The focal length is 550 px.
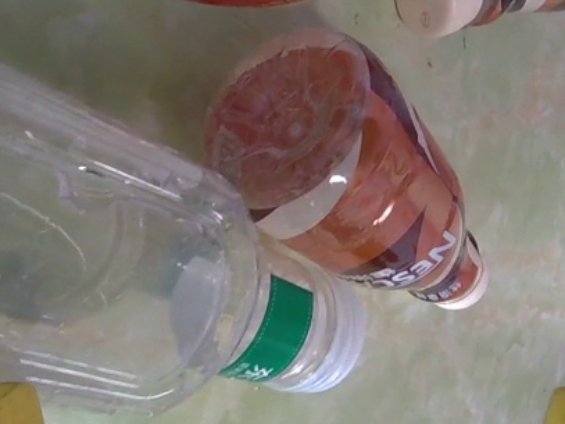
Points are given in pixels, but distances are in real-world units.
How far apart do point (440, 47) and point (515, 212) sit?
0.425ft

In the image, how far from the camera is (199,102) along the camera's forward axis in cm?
17.3

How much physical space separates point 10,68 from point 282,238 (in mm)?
81

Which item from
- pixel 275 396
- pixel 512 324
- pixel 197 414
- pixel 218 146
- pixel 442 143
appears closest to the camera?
pixel 218 146

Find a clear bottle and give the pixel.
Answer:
(120, 277)

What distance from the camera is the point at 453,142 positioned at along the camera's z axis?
273 mm

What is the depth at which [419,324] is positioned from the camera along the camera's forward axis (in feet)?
0.927

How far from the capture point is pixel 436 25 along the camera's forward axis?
0.213m

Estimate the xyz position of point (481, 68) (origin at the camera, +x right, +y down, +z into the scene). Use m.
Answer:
(0.102, -0.073, 0.278)

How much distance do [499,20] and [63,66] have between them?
8.93 inches

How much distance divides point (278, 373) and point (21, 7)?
0.116 m

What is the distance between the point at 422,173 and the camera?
15.4cm

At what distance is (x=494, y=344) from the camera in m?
0.345

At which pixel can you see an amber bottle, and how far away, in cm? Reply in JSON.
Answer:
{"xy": [354, 181], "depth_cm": 13.8}

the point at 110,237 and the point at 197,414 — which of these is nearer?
the point at 110,237

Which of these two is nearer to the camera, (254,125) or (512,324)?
(254,125)

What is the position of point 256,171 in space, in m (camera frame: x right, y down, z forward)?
(-0.007, -0.011, 0.146)

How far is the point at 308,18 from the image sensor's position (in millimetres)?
197

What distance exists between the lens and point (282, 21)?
0.189 meters
